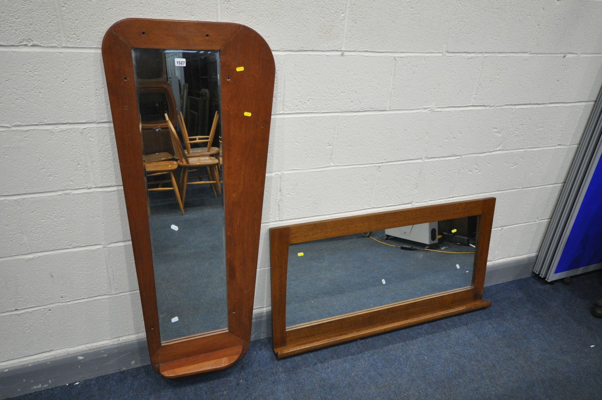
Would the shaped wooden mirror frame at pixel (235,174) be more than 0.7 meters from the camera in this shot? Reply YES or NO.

YES.

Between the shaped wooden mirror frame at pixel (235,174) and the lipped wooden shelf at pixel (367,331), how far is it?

0.90 meters.

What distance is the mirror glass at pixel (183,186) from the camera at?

1.41 meters.

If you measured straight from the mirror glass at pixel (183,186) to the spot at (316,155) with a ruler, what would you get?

0.47 meters.

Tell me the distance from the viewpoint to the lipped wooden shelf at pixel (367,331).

1.82 meters.

